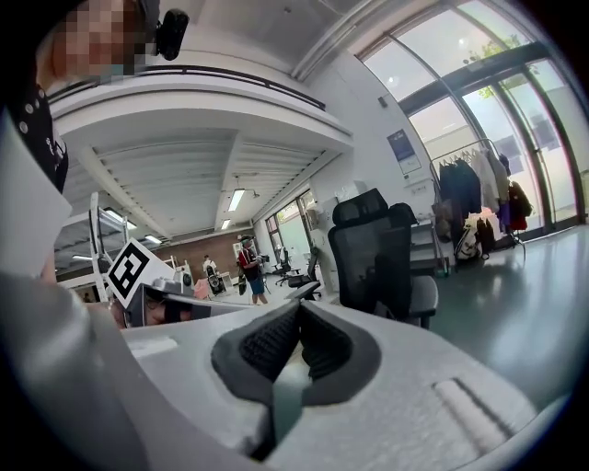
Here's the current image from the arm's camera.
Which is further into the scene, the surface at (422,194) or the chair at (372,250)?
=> The surface at (422,194)
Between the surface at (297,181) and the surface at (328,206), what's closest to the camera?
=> The surface at (328,206)
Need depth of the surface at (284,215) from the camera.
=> Around 4.73m
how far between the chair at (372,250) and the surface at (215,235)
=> Around 5.39m
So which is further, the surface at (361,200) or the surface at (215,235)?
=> The surface at (215,235)
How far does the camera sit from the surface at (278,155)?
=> Around 2.57m
